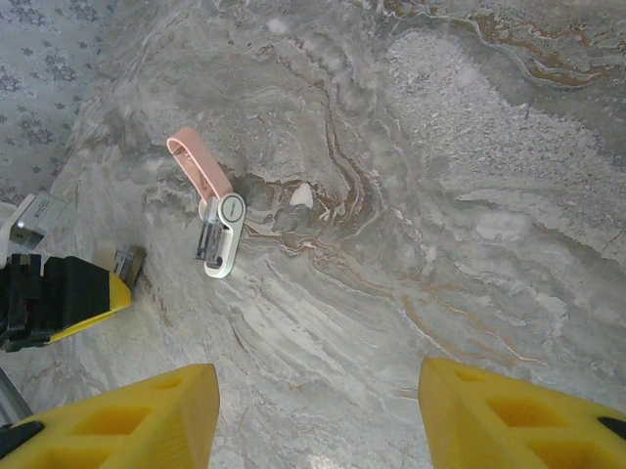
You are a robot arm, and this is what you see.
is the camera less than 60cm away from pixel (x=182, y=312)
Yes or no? Yes.
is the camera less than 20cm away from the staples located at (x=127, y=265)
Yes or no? No.
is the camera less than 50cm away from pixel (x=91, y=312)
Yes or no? Yes.
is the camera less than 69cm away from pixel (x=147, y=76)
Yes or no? Yes.
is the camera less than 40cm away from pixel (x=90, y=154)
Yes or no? No.
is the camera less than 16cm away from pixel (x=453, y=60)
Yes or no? No.
